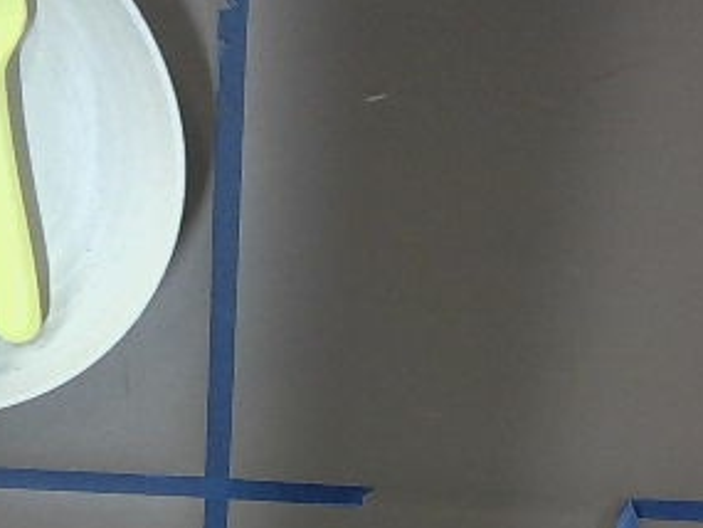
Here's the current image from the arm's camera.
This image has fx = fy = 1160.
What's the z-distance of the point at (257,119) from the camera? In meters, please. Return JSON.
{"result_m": 0.413}
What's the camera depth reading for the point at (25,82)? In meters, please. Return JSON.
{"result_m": 0.401}
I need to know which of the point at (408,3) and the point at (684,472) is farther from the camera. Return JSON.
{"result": "point at (684,472)"}
